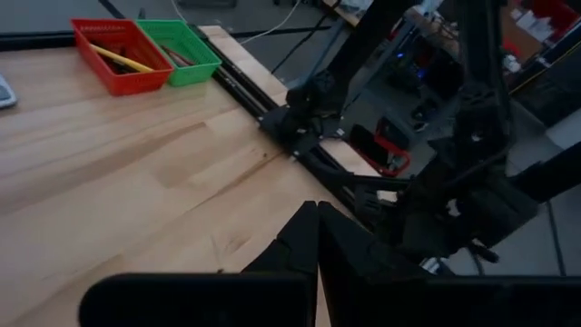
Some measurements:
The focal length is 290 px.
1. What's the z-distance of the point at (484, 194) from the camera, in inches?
14 inches
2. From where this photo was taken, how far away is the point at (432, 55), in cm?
289 centimeters
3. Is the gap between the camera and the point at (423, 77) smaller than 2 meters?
No
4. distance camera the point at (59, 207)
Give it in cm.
36 centimeters
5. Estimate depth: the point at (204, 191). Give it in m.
0.48 meters
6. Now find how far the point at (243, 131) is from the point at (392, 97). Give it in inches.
79 inches
